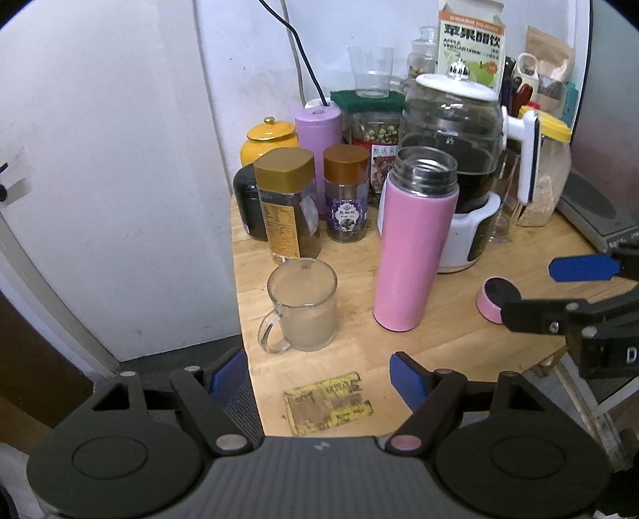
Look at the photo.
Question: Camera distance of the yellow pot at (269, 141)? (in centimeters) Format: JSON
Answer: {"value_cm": 45.4}

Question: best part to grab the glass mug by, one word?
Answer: Handle

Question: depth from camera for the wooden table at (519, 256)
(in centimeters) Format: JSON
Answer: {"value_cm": 42.2}

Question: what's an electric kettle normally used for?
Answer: It's normally used to boil water for drinks like tea.

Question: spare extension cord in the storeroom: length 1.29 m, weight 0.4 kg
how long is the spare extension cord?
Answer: 1.29 m

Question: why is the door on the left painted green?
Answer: The door on the left is white, not green.

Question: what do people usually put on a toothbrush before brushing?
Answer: toothpaste

